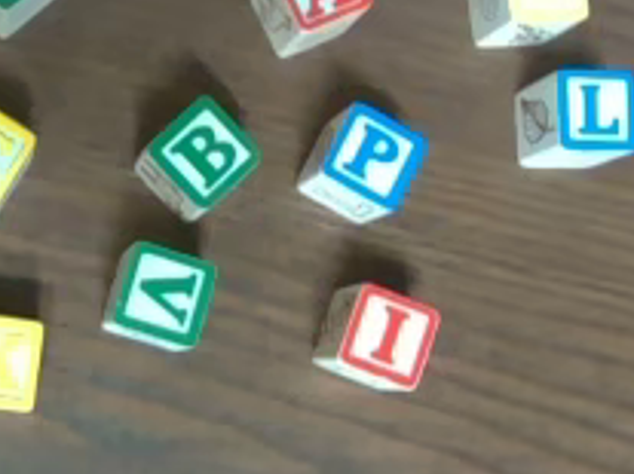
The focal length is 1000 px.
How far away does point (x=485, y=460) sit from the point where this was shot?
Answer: It's roughly 396 mm from the lens.
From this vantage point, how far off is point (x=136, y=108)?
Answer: Somewhere near 371 mm.
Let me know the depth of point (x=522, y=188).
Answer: Roughly 416 mm from the viewpoint.
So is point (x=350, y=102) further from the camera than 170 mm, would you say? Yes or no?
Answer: Yes
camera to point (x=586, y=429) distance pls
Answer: It's roughly 411 mm from the lens.
